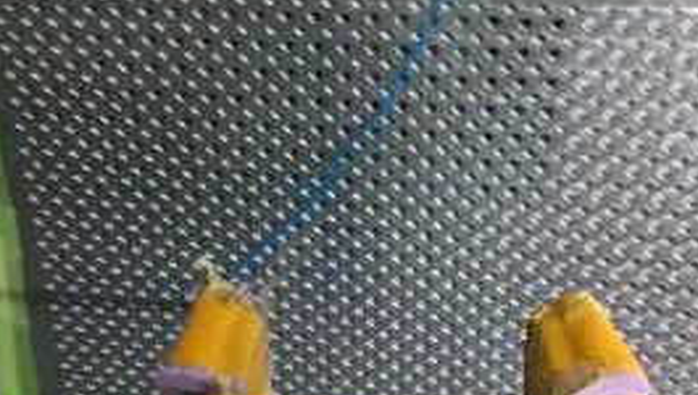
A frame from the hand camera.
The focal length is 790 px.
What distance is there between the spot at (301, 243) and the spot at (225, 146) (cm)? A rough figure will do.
9
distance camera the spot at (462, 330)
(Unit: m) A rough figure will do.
0.61
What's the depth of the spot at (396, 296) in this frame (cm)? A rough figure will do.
61
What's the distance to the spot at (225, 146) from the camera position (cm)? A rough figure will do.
59
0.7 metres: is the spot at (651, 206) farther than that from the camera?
no
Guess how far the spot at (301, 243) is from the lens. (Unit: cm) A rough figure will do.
61
